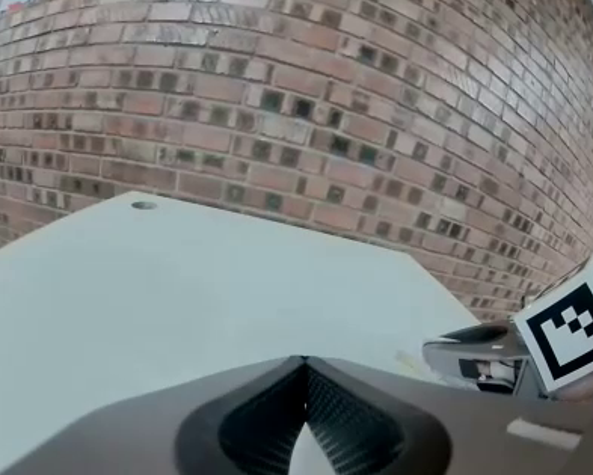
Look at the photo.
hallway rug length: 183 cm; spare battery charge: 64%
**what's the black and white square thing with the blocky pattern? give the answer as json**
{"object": "fiducial marker"}

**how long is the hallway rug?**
the hallway rug is 183 cm long.

**How far does the table @ <153, 297> lie from the point of view of this shot? Roughly is fine. Tell me briefly.**
223 mm, roughly.

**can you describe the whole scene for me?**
a pale, smooth surface like a tabletop fills much of the view, with a patterned brick wall behind it. dark gripper fingers poke in at the bottom. on the right there's a shiny grey object next to a black and white square marker.

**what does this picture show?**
it's a wide-angle view from a gripper looking over a pale, mostly empty tabletop towards a brick wall.

